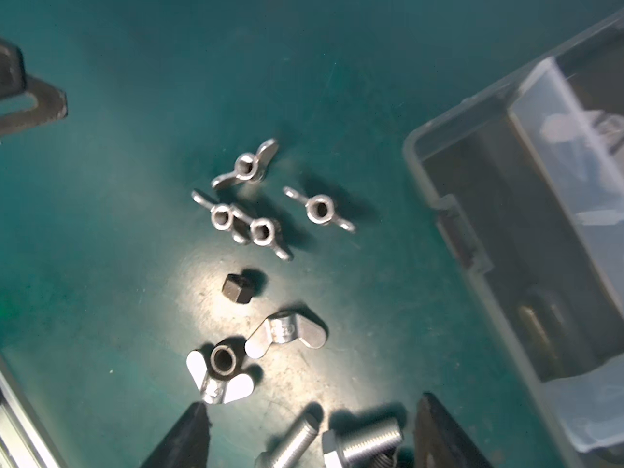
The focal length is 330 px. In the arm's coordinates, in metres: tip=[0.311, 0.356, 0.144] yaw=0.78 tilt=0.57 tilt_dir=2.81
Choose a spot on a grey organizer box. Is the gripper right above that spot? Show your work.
Grey organizer box: pixel (589, 175)
Going straight down, the gripper lands at: (350, 332)
Gap right in the image ~ 0.116 m
Gap up in the image ~ 0.084 m
Image right, in the arm's axes = (cos(yaw), sin(yaw)) = (cos(0.78), sin(0.78)) = (0.711, 0.703)
Image up, in the arm's axes = (-sin(yaw), cos(yaw)) = (-0.703, 0.711)
Move = gap right * image right + gap up * image up = 0.116 * (0.711, 0.703) + 0.084 * (-0.703, 0.711) = (0.023, 0.141) m
New position = tip + move = (0.311, 0.356) + (0.023, 0.141) = (0.334, 0.497) m
Length of the move = sqrt(0.023**2 + 0.141**2) = 0.143 m
Lined up (within 0.02 m)? 0.143 >= 0.02, so no
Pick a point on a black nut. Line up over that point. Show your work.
Black nut: pixel (238, 290)
Going straight down, the gripper lands at: (350, 332)
Gap right in the image ~ -0.076 m
Gap up in the image ~ 0.026 m
Image right, in the arm's axes = (cos(yaw), sin(yaw)) = (cos(0.78), sin(0.78)) = (0.711, 0.703)
Image up, in the arm's axes = (-sin(yaw), cos(yaw)) = (-0.703, 0.711)
Move = gap right * image right + gap up * image up = -0.076 * (0.711, 0.703) + 0.026 * (-0.703, 0.711) = (-0.072, -0.035) m
New position = tip + move = (0.311, 0.356) + (-0.072, -0.035) = (0.239, 0.321) m
Length of the move = sqrt((-0.072)**2 + (-0.035)**2) = 0.080 m
Lined up already (within 0.02 m)? 0.080 >= 0.02, so no
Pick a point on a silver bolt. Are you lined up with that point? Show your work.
Silver bolt: pixel (274, 463)
Going straight down, the gripper lands at: (350, 332)
Gap right in the image ~ -0.050 m
Gap up in the image ~ -0.083 m
Image right, in the arm's axes = (cos(yaw), sin(yaw)) = (cos(0.78), sin(0.78)) = (0.711, 0.703)
Image up, in the arm's axes = (-sin(yaw), cos(yaw)) = (-0.703, 0.711)
Move = gap right * image right + gap up * image up = -0.050 * (0.711, 0.703) + (-0.083) * (-0.703, 0.711) = (0.023, -0.094) m
New position = tip + move = (0.311, 0.356) + (0.023, -0.094) = (0.334, 0.262) m
Length of the move = sqrt(0.023**2 + (-0.094)**2) = 0.097 m
Lined up (within 0.02 m)? 0.097 >= 0.02, so no
